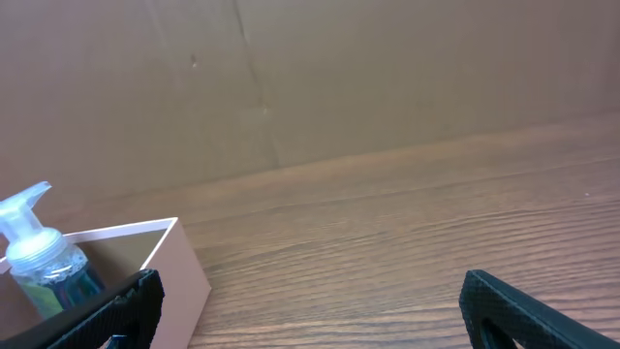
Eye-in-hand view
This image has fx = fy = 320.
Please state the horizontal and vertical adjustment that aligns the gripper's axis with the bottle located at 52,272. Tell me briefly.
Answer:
Move the gripper 234 mm left and 130 mm down.
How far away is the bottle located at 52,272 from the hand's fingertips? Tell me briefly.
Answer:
My estimate: 305 mm.
